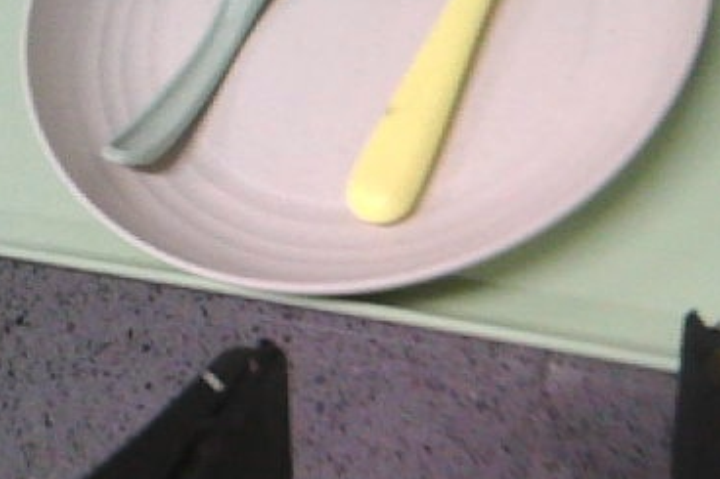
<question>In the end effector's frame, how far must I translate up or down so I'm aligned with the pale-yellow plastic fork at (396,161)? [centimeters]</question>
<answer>down: 3.9</answer>
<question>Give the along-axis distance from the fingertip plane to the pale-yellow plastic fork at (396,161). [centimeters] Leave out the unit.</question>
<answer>18.3</answer>
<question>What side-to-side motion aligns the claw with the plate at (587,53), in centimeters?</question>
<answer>right: 3.8</answer>
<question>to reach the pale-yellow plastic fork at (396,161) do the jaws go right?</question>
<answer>no</answer>
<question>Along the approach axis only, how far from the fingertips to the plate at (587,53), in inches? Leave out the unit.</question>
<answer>8.3</answer>
